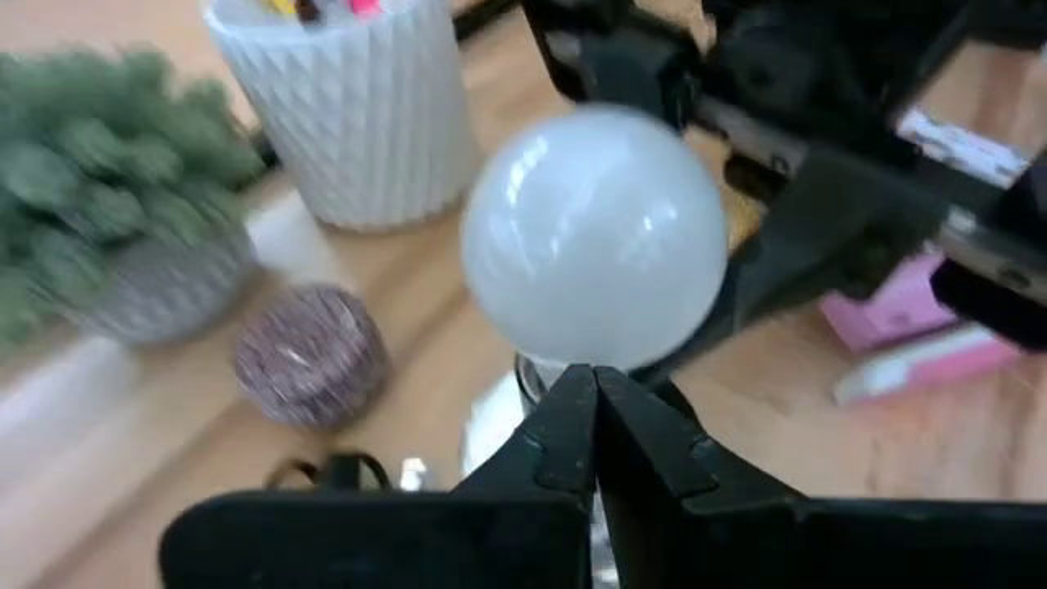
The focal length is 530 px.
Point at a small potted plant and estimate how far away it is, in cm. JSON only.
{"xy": [128, 156], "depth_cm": 20.9}
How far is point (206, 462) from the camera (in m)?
0.236
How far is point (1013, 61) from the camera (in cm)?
39.0
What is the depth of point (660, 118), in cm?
15.4
